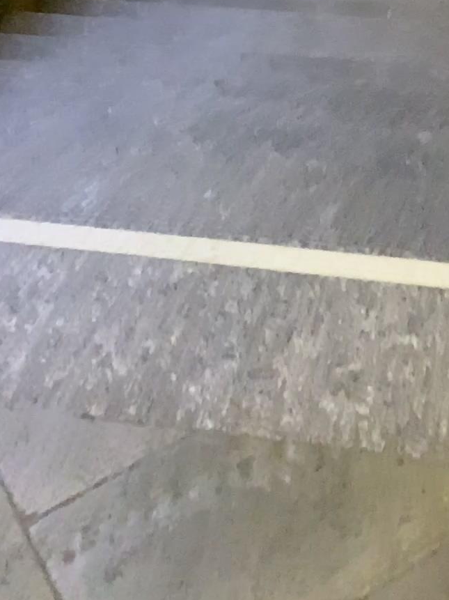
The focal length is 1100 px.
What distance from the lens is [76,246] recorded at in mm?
1740

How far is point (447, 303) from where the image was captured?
165cm

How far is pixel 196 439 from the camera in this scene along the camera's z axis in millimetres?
1508

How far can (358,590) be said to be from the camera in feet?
4.47

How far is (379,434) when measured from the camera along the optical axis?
1.49 m

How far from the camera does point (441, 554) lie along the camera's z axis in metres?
1.39

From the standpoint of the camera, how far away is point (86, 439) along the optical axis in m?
1.52

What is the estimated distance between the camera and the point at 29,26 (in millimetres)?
3415

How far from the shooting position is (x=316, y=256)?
174 centimetres

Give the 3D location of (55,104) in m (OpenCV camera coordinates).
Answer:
(-0.40, -0.46, 2.60)

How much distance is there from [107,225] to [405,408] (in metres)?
0.68

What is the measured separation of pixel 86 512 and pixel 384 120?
1320 millimetres

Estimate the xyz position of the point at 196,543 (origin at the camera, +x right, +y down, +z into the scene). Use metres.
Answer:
(-0.03, 0.30, 1.41)

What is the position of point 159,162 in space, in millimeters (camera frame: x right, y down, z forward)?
(-132, -277, 2223)
